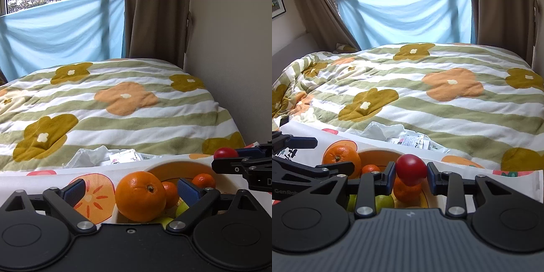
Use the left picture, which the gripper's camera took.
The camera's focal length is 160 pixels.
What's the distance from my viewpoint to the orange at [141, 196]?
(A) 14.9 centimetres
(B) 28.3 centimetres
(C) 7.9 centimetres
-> A
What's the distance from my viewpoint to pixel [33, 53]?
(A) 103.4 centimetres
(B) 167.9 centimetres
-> A
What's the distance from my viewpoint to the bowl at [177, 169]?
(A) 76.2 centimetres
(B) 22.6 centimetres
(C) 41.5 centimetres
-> B
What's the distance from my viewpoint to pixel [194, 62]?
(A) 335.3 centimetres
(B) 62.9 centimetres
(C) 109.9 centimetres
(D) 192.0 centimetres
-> C
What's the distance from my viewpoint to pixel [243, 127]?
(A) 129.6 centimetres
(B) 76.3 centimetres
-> B
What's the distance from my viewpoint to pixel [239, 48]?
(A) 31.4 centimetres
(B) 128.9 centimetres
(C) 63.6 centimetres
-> C
